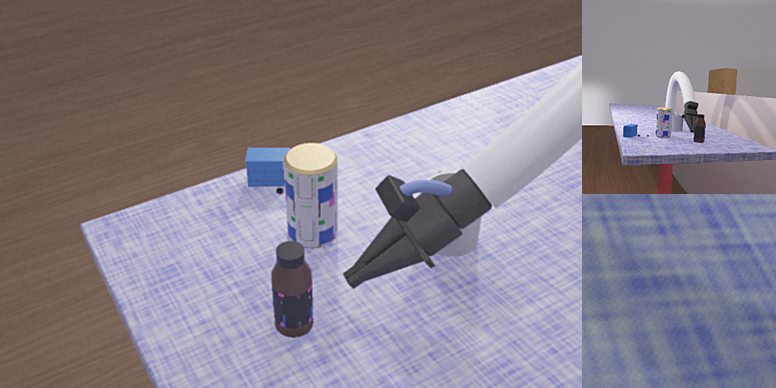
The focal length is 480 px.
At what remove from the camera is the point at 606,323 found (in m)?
0.153

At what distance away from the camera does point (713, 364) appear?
15.8 centimetres

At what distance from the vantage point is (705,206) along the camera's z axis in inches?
8.15

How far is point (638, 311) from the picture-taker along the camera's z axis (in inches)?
6.32
